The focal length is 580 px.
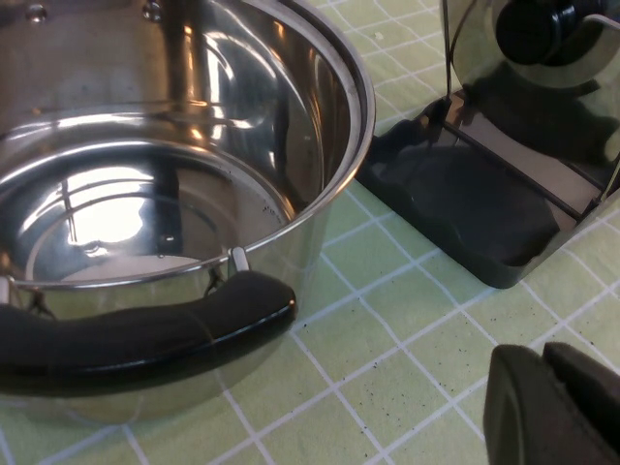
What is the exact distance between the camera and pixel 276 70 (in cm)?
31.6

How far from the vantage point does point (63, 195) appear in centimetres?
35.4

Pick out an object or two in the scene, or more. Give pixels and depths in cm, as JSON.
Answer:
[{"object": "rack", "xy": [465, 203], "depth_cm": 40.3}]

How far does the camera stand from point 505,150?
44.3 centimetres

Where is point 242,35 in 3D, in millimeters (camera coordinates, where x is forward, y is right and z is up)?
(316, -34, 110)

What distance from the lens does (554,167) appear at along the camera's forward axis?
0.435 meters

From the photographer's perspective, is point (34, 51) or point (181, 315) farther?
point (34, 51)

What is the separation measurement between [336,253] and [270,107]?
0.099 metres

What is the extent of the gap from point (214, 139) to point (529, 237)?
21.5 cm

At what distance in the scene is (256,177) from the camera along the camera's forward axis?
368 mm

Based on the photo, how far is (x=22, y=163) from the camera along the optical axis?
34.5 centimetres

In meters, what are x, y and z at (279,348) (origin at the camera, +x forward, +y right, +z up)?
(0.317, -0.014, -0.059)

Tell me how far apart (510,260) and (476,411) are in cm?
10.7

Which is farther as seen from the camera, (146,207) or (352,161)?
(146,207)

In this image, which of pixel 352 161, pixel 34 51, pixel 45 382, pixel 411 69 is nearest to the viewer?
pixel 45 382

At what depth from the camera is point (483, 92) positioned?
16.41 inches

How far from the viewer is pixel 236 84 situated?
339 mm

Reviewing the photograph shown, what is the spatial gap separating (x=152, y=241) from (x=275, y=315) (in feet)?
0.700
